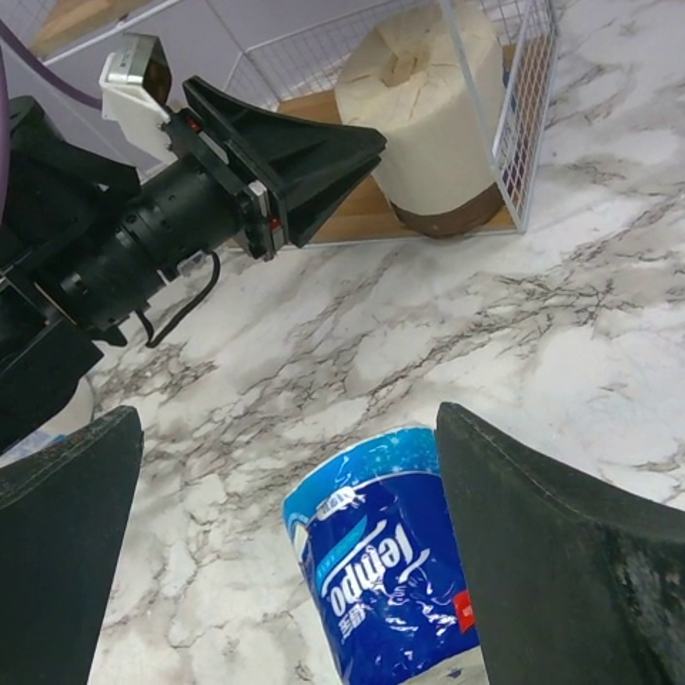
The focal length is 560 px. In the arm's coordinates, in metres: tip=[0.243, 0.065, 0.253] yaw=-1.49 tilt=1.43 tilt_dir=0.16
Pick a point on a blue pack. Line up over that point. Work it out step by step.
Blue pack: pixel (367, 521)
Where the gripper would land: (510, 558)
Error right in the image ≈ -0.042 m
Error up in the image ≈ 0.006 m
Image right, in the arm's axes = (cos(yaw), sin(yaw)) = (cos(-1.49), sin(-1.49)) = (0.081, -0.997)
Image up, in the arm's axes = (-sin(yaw), cos(yaw)) = (0.997, 0.081)
Move = error right × image right + error up × image up = -0.042 × (0.081, -0.997) + 0.006 × (0.997, 0.081) = (0.003, 0.042) m
Goal = tip + move = (0.243, 0.065) + (0.003, 0.042) = (0.246, 0.107) m
Distance to move = √(0.003² + 0.042²) = 0.042 m
Already lined up (within 0.02 m)? 0.042 ≥ 0.02, so no
